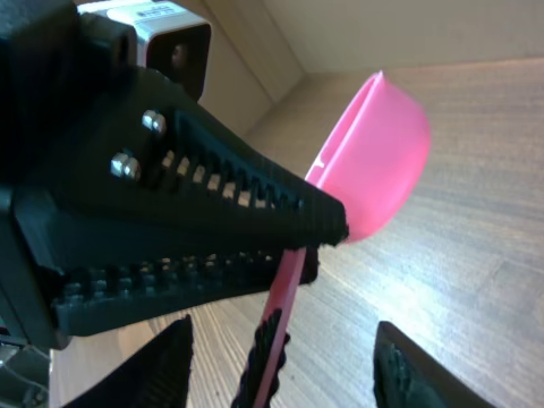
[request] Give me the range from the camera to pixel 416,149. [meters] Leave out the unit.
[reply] 0.129
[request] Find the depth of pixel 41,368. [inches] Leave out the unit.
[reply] 89.7
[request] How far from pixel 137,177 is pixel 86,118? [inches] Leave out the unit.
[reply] 0.8
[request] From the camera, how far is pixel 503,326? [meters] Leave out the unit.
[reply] 0.272
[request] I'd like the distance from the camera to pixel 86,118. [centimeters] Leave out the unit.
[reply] 9.1
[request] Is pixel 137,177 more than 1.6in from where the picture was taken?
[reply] Yes.
